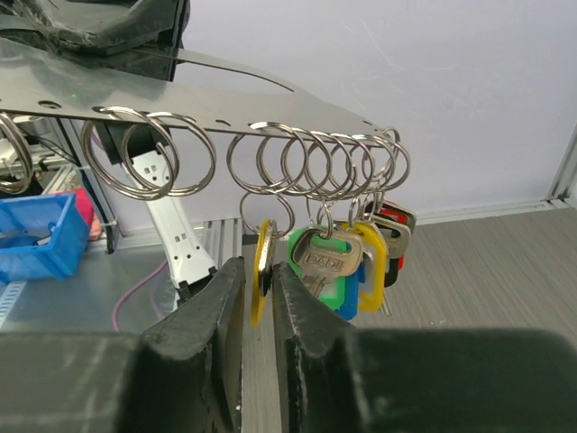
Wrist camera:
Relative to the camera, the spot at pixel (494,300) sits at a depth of 67 centimeters.
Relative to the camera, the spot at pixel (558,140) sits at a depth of 84 centimeters.
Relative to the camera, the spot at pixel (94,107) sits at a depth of 8 centimeters.
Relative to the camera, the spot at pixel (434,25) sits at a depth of 68 centimeters.
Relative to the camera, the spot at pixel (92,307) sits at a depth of 73 centimeters.
